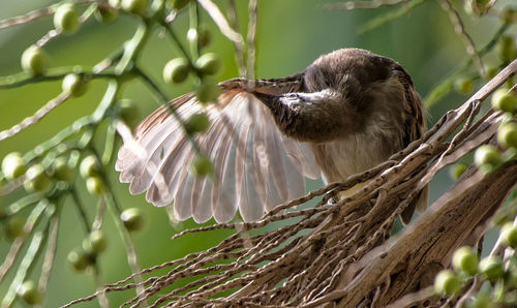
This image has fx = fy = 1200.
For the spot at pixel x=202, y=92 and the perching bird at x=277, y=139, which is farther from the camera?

The perching bird at x=277, y=139, I'd say.

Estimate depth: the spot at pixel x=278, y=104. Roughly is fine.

49 cm from the camera.

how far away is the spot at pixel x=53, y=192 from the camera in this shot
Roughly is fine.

Somewhere near 27 cm.

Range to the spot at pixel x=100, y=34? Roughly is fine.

It's 53 cm away.

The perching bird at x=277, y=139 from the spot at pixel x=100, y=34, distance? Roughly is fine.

Around 9 cm, point to point.

